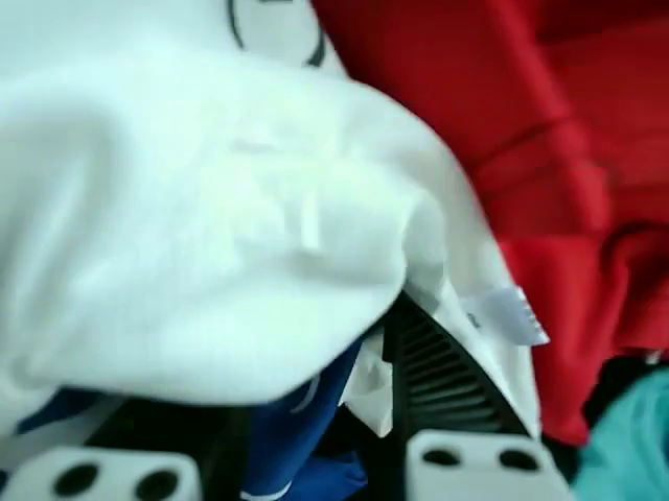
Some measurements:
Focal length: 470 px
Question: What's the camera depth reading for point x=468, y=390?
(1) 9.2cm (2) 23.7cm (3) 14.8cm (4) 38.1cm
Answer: (1) 9.2cm

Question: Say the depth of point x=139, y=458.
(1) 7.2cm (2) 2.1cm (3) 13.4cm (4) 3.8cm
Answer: (1) 7.2cm

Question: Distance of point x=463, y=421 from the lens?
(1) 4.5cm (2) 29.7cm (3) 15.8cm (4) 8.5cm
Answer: (4) 8.5cm

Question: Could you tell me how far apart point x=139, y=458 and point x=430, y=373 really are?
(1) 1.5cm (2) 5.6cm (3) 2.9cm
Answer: (2) 5.6cm

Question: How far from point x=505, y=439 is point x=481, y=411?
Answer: 0.8cm

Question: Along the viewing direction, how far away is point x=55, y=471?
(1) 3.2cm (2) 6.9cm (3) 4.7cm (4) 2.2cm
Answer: (2) 6.9cm

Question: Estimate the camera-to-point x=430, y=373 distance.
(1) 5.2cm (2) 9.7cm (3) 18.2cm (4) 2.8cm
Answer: (2) 9.7cm

